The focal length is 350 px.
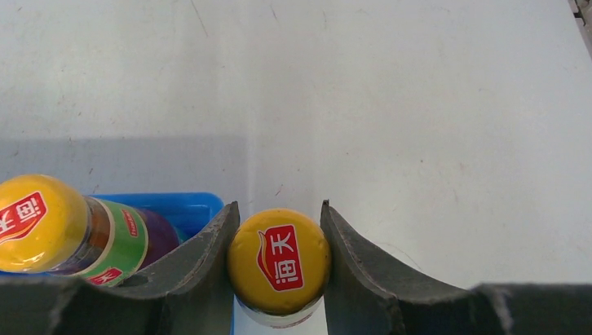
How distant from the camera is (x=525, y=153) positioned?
0.346 m

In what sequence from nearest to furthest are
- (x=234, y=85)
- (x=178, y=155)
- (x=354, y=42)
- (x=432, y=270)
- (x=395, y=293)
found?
1. (x=395, y=293)
2. (x=432, y=270)
3. (x=178, y=155)
4. (x=234, y=85)
5. (x=354, y=42)

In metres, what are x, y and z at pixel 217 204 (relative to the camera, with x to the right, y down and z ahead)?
(-0.051, 0.024, 0.226)

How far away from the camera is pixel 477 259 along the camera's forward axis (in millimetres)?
309

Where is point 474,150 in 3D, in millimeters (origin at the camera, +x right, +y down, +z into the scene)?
(172, -16, 345)

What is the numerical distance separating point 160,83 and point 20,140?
0.461 feet

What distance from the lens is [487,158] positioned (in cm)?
34.2

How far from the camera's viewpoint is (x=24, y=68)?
1.138 feet

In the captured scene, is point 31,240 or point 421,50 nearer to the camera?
point 31,240

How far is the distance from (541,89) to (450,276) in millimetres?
224

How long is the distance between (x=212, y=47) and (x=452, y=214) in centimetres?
28.8

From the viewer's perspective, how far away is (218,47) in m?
0.368

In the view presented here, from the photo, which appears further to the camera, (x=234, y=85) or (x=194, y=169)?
(x=234, y=85)

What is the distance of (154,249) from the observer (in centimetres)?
17.8

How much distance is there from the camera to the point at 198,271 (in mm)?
80

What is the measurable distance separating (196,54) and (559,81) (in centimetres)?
38.1

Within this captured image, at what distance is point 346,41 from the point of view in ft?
1.243

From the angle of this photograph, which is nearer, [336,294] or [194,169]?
[336,294]

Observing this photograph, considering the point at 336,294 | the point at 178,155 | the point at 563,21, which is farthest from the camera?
the point at 563,21

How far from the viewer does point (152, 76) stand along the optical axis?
1.154 ft

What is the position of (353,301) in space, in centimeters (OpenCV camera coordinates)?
(1.3, 2.9, 7.7)

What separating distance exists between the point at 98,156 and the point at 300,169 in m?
0.189

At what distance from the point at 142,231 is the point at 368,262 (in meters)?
0.124
